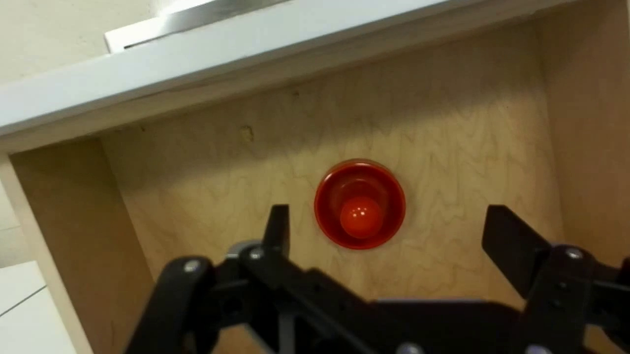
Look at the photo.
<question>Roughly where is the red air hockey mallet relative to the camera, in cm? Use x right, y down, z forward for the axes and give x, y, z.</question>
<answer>(3.3, 2.8, 27.0)</answer>
